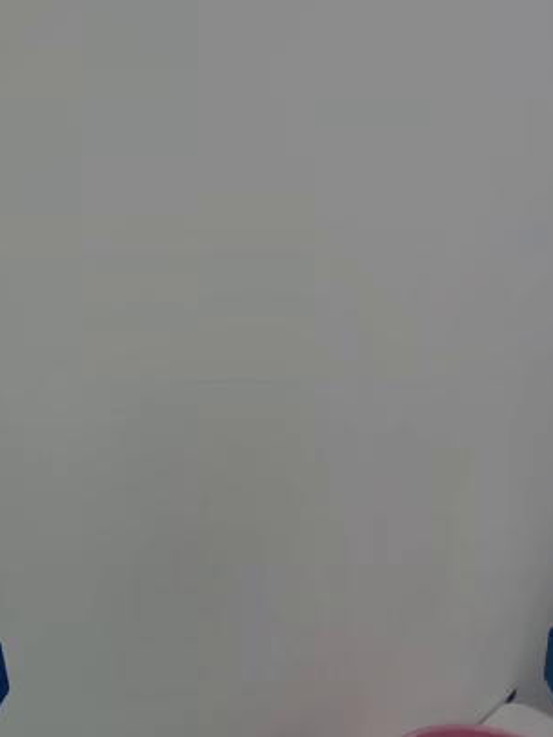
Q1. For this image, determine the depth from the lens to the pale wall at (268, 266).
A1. Roughly 0.37 metres.

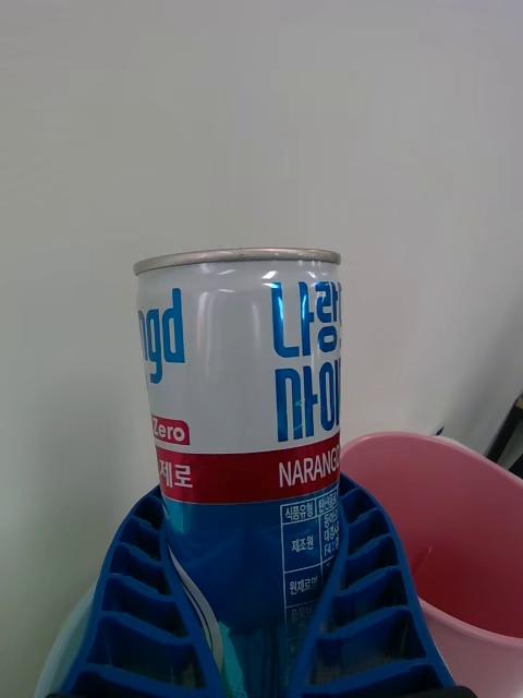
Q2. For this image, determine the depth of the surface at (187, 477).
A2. Roughly 0.09 metres.

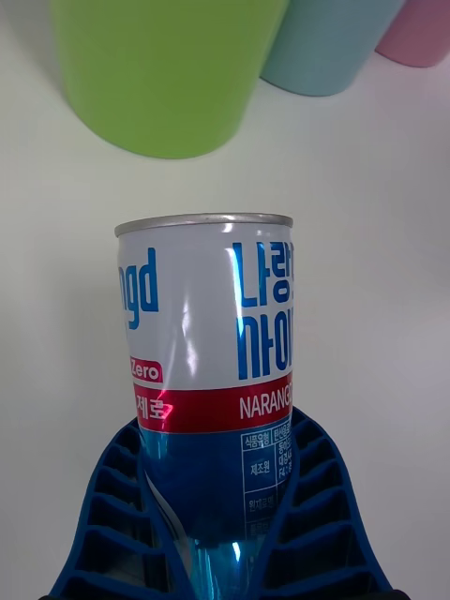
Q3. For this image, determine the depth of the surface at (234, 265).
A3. Roughly 0.09 metres.

